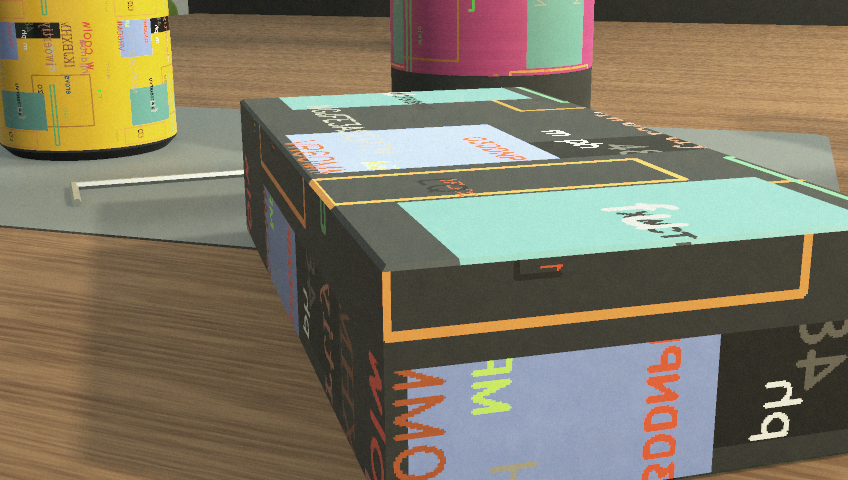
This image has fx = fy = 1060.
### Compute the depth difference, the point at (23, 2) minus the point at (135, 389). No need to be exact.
205 mm

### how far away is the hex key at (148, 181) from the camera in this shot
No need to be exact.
388 mm

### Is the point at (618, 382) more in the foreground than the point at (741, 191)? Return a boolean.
true

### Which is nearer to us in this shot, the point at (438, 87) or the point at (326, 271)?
the point at (326, 271)

